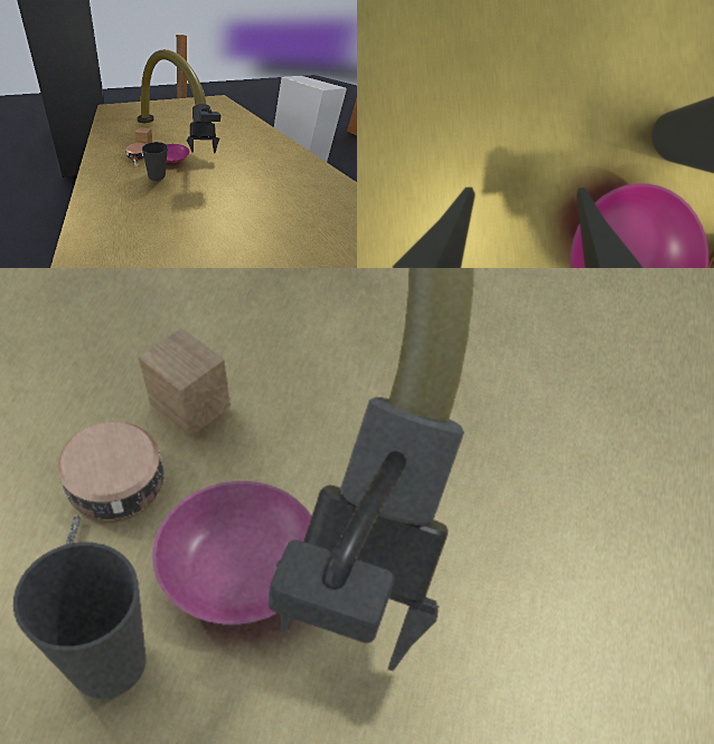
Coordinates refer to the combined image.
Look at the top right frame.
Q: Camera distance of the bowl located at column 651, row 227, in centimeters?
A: 19.2
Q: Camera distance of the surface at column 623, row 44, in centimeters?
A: 20.3
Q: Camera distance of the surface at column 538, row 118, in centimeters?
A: 19.0
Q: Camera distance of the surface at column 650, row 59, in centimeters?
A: 20.6
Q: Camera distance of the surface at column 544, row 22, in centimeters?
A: 19.5
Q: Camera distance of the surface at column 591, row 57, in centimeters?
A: 19.9
